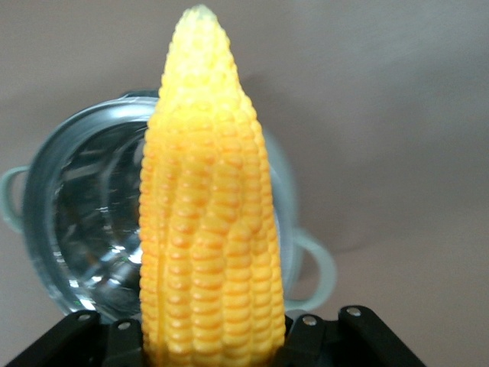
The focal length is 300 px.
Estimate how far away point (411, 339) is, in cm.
37.7
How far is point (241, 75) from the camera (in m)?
0.33
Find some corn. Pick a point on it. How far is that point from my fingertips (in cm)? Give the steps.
Where the fingertips would meet: at (226, 292), depth ≈ 16.4 cm
Corn: at (212, 293), depth ≈ 8.7 cm
Forward = object depth - fingertip depth = 8.7 - 16.4 = -7.7 cm
Right of the fingertips ≈ 0.1 cm
Down from the fingertips ≈ -2.7 cm
Total distance = √(forward² + right² + down²) = √((-7.7)² + 0.1² + (-2.7)²) = 8.2 cm
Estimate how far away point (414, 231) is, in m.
0.34
